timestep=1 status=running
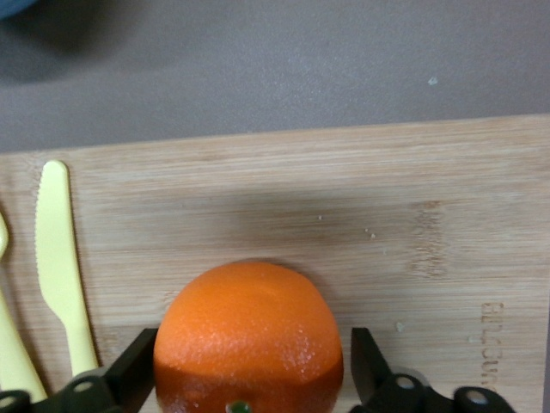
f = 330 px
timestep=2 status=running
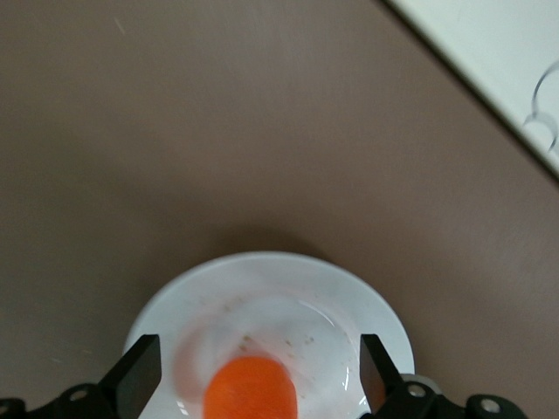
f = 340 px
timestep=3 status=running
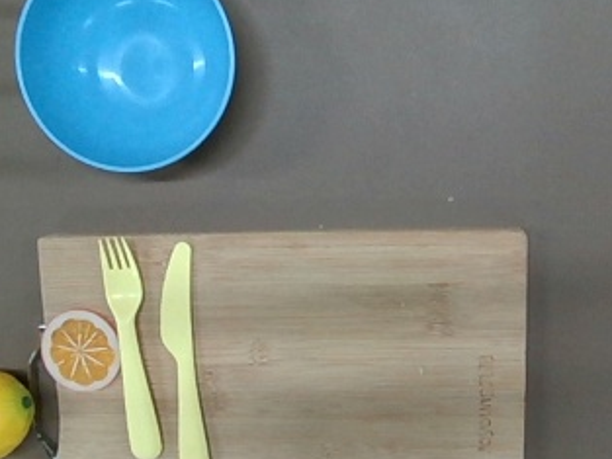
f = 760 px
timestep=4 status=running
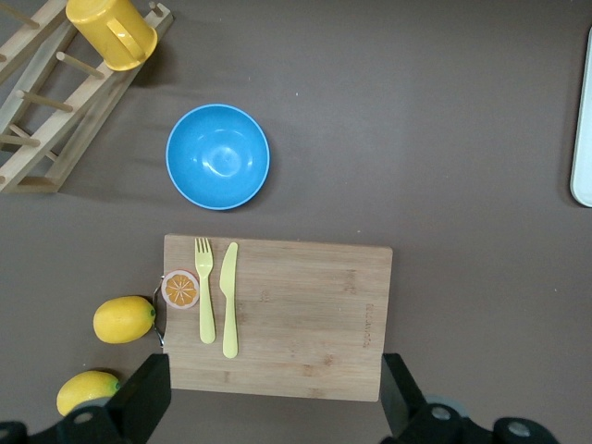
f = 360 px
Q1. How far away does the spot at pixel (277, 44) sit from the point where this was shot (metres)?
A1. 0.499 metres

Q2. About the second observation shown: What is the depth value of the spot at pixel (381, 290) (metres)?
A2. 0.285 metres

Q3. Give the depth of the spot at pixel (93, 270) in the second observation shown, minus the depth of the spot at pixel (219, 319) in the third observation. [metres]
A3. -0.243 metres

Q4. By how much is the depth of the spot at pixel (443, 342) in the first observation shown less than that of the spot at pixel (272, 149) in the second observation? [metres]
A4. 0.094 metres

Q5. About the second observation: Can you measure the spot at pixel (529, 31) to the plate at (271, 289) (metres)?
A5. 0.265 metres

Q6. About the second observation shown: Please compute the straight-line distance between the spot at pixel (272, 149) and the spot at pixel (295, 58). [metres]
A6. 0.066 metres

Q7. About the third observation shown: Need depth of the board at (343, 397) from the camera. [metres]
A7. 0.515 metres

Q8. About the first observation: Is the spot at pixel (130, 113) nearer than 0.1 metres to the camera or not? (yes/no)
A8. No

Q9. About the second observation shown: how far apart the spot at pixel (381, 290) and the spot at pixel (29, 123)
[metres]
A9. 0.302 metres

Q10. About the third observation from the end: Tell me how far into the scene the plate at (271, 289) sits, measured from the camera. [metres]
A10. 0.272 metres

